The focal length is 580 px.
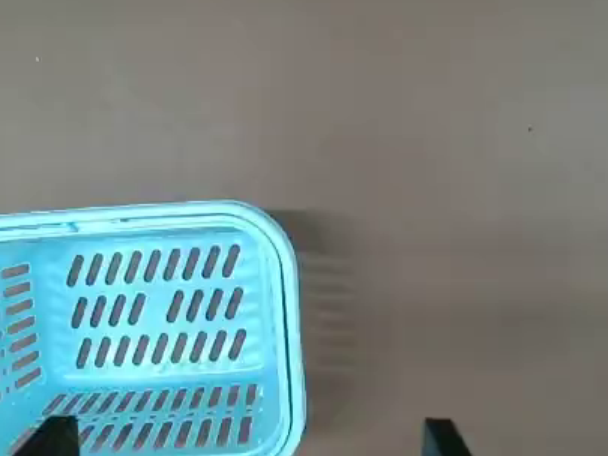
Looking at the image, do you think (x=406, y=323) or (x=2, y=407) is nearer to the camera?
(x=2, y=407)

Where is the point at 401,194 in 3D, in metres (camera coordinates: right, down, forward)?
(0.105, -0.036, 0.636)

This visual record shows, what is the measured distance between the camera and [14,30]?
622 millimetres

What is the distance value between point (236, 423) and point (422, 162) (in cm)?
33.1

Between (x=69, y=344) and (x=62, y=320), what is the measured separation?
29mm

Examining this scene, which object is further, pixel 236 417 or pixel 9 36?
pixel 9 36

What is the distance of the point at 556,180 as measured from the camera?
2.084ft

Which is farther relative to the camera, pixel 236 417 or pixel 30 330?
pixel 30 330

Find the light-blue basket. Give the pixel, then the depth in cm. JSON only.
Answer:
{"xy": [102, 222], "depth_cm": 46.4}

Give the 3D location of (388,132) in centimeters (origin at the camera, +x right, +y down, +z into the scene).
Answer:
(9.0, -10.2, 63.1)

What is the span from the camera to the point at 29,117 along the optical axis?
0.629m

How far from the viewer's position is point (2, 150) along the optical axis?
24.88 inches

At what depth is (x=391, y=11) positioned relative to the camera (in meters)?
0.621

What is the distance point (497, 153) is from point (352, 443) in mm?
360

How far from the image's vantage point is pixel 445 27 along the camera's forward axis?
622 millimetres

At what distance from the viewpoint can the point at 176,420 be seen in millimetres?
556

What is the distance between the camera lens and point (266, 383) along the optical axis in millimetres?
617

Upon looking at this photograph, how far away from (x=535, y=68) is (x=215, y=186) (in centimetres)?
36.3
